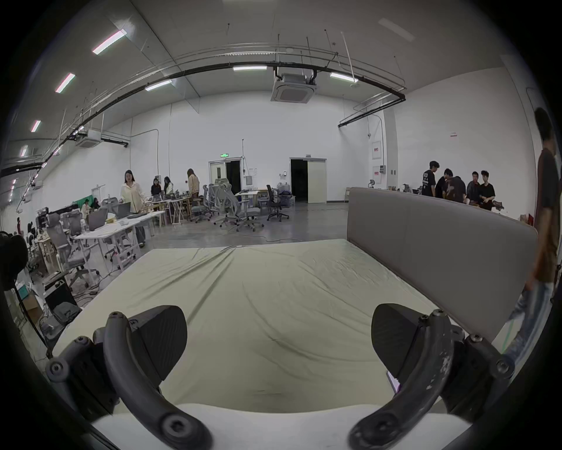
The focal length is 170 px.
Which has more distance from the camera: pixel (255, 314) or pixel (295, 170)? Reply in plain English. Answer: In terms of distance to the camera, between pixel (295, 170) and pixel (255, 314) the larger belongs to pixel (295, 170).
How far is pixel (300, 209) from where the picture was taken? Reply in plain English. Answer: Pixel (300, 209) has a depth from the camera of 6.11 m.
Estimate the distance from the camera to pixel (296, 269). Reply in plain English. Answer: Seen from the camera, pixel (296, 269) lies at a depth of 1.06 m.
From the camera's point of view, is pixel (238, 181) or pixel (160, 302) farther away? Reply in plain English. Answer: Of pixel (160, 302) and pixel (238, 181), the camera is farther from pixel (238, 181).
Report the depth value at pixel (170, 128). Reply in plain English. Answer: The picture puts pixel (170, 128) at a depth of 5.61 m.
